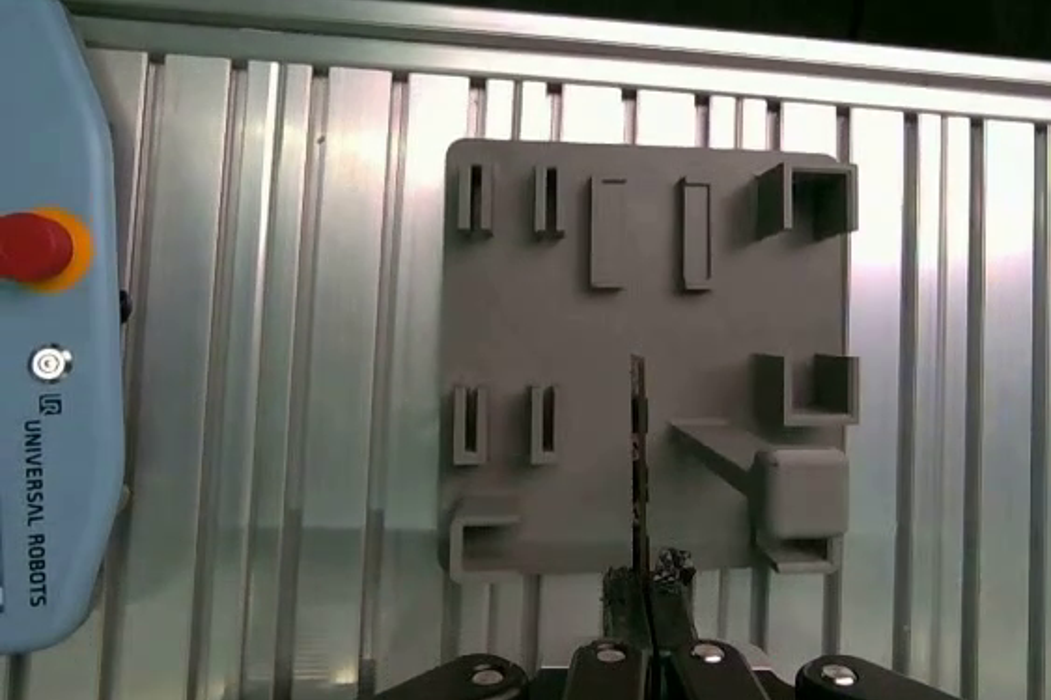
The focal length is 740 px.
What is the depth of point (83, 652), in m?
0.345
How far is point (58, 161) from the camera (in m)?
0.321
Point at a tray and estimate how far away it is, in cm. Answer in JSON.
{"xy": [562, 320], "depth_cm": 37.4}
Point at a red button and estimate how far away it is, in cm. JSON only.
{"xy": [32, 247], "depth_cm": 30.1}
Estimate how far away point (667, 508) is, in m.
0.376
